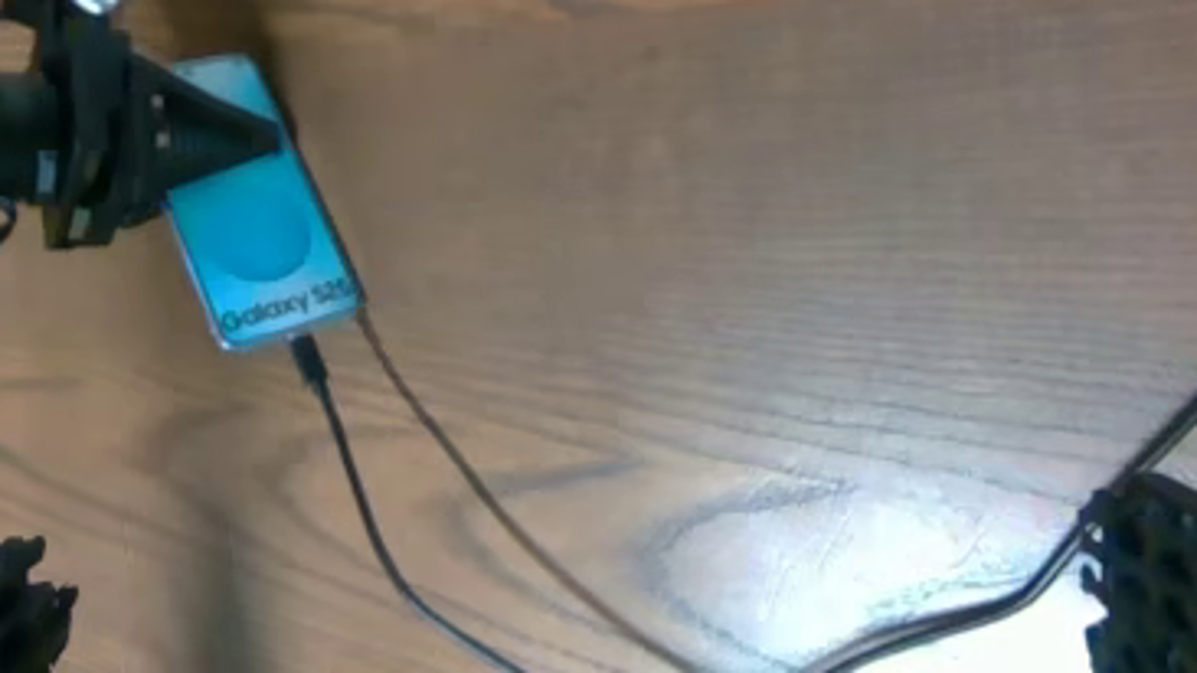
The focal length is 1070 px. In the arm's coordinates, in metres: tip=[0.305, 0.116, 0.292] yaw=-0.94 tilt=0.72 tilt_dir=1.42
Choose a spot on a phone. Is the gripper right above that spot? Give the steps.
Phone: pixel (266, 262)
Going straight down, the gripper lands at: (1019, 361)
Gap right in the image ≈ -0.311 m
Gap up in the image ≈ 0.033 m
Image right, in the arm's axes = (cos(yaw), sin(yaw)) = (cos(-0.94), sin(-0.94)) = (0.590, -0.808)
Image up, in the arm's axes = (-sin(yaw), cos(yaw)) = (0.808, 0.590)
Move = gap right × image right + gap up × image up = -0.311 × (0.590, -0.808) + 0.033 × (0.808, 0.590) = (-0.157, 0.271) m
New position = tip + move = (0.305, 0.116) + (-0.157, 0.271) = (0.148, 0.387) m
Distance to move = √((-0.157)² + 0.271²) = 0.313 m
Lined up (within 0.02 m)? 0.313 ≥ 0.02, so no
